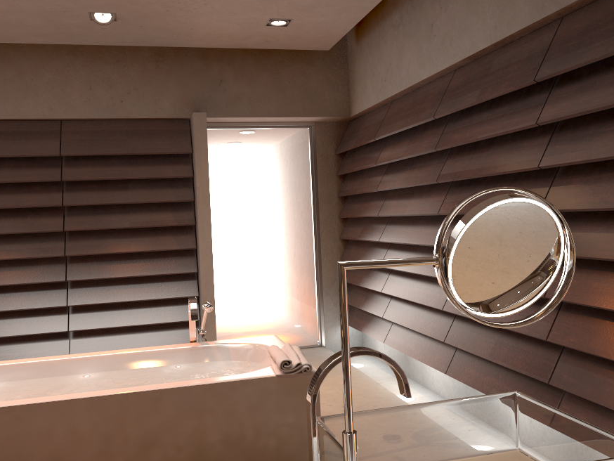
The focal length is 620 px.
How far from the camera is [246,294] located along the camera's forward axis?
213 inches

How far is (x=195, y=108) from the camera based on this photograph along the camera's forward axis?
16.4 feet

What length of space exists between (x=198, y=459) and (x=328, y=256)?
3134mm

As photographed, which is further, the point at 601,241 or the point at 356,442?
the point at 601,241

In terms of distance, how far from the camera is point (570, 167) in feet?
8.75

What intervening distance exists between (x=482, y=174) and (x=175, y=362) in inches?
73.8

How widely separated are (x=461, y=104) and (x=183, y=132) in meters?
2.47

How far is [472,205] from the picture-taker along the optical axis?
131 inches

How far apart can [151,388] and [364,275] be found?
9.26 ft

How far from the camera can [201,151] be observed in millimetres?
4765

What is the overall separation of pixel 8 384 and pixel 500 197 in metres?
2.94

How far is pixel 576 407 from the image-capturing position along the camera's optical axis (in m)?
2.66

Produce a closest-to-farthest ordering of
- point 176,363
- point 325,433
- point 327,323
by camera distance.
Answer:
point 325,433 < point 176,363 < point 327,323

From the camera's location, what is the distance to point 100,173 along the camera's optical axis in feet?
15.6

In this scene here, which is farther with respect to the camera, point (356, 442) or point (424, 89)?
point (424, 89)

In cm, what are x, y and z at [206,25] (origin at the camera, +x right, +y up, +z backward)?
(-68, 140, -423)

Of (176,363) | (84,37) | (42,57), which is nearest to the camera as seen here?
(176,363)

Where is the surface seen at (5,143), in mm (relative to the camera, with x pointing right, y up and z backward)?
(-2242, 647, -4625)

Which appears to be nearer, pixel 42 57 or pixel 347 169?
pixel 42 57

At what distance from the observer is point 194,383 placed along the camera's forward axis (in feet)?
8.47

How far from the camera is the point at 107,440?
2.48 metres

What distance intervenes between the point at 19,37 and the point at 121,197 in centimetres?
133

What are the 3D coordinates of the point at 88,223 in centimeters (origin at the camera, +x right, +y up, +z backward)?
(-167, 6, -475)
